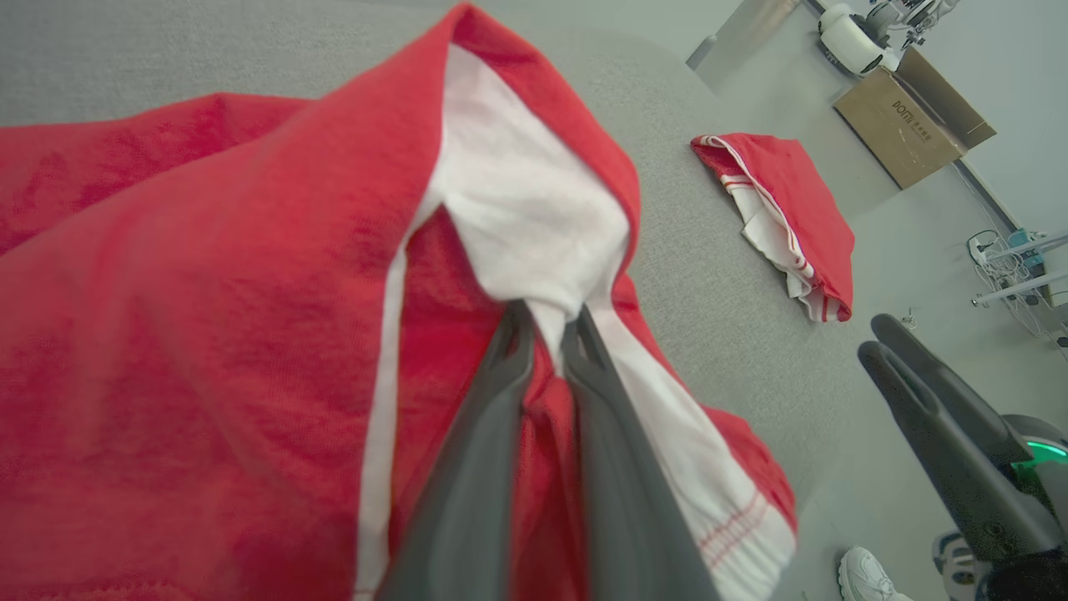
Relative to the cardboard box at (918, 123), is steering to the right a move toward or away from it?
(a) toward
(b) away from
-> a
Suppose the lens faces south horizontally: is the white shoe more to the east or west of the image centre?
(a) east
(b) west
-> b
